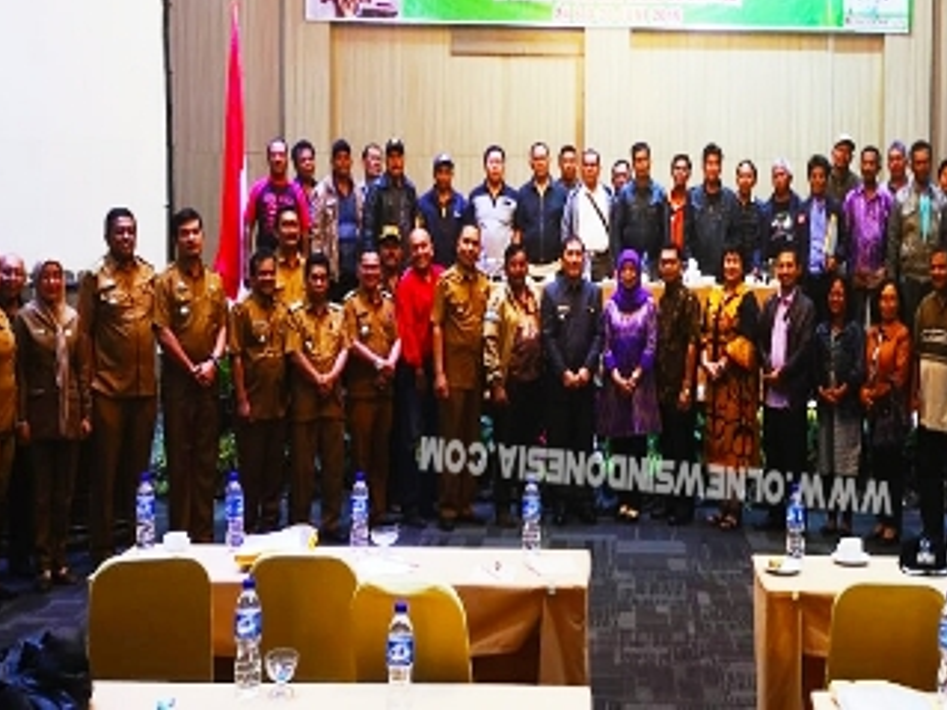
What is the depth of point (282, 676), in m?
3.872
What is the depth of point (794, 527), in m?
5.562
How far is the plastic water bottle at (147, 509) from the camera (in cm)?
551.4
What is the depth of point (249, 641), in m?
3.930
